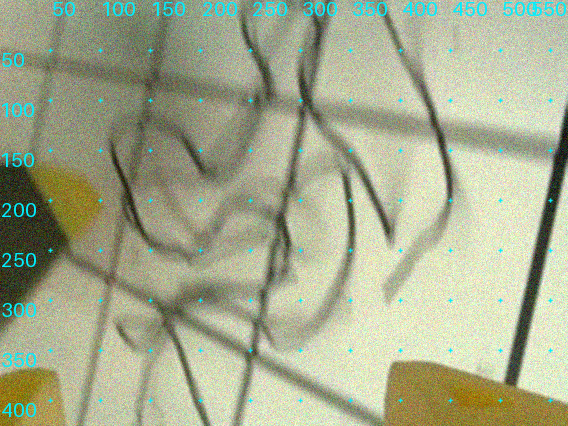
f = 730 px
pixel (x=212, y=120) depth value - 0.32 m
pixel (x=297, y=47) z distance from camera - 0.29 m
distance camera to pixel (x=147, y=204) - 0.34 m
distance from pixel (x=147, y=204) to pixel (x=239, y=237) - 0.06 m
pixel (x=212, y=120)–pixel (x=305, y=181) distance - 0.06 m
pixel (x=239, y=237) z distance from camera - 0.30 m
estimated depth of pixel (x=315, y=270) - 0.28 m
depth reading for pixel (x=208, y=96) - 0.32 m
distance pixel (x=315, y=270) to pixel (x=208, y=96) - 0.10 m
